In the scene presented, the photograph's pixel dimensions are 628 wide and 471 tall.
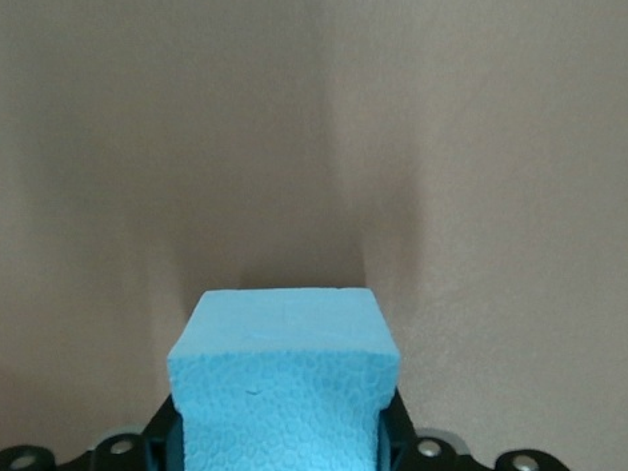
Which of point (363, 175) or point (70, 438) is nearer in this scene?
point (363, 175)

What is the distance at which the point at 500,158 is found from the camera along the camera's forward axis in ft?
0.605

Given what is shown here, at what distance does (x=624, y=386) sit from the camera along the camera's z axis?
19.6 cm

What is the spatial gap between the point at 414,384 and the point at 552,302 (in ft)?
0.199

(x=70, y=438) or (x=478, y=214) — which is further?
(x=70, y=438)

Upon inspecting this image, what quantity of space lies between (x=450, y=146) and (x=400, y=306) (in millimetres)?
62

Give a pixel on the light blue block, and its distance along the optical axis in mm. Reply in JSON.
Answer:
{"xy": [284, 412], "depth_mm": 131}

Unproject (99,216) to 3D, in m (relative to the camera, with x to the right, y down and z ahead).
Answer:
(-0.080, -0.007, 0.193)

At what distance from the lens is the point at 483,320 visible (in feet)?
0.637

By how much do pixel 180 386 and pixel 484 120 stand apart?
133 millimetres

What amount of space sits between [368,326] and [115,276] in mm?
104

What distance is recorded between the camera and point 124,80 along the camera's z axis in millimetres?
185

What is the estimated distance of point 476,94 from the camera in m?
0.181

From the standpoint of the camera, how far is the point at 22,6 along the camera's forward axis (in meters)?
0.182

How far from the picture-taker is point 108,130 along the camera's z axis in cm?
18.8

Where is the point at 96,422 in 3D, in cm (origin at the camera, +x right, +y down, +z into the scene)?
(-8.6, 7.4, 20.7)

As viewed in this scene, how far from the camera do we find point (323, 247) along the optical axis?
0.629 ft
